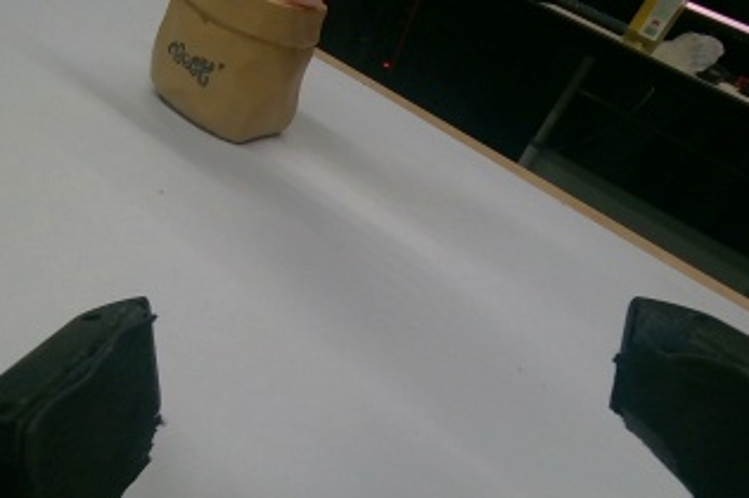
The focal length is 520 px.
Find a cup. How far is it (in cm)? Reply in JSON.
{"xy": [233, 65], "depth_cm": 26.1}
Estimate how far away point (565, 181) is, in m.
1.604
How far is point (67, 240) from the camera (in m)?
0.186
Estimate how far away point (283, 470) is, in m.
0.146
